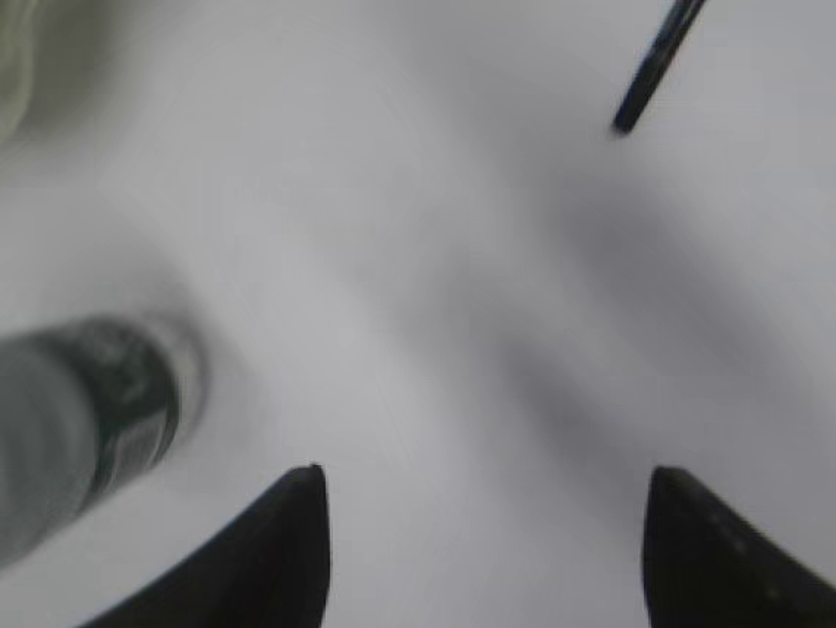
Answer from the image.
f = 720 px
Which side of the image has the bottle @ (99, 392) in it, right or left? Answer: left
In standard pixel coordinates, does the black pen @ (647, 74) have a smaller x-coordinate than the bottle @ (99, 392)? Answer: no
